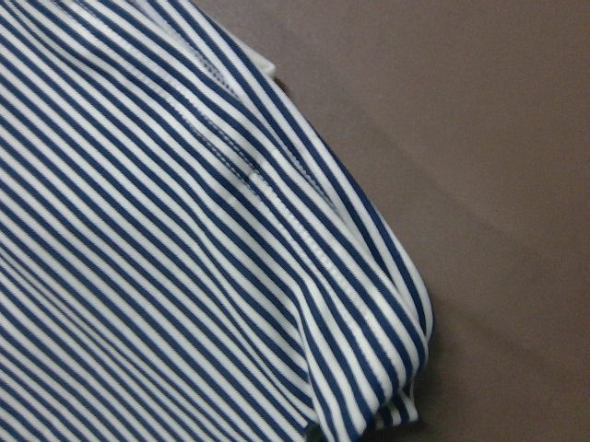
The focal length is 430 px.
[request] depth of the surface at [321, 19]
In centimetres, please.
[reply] 18.0 cm.
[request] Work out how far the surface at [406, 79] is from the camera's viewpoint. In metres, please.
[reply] 0.178 m.
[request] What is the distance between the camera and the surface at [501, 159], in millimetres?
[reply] 176 mm.
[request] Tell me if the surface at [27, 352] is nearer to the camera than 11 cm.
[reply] No.
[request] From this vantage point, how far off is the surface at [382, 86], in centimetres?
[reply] 17.9 cm.
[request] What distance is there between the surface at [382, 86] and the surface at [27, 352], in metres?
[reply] 0.191 m.
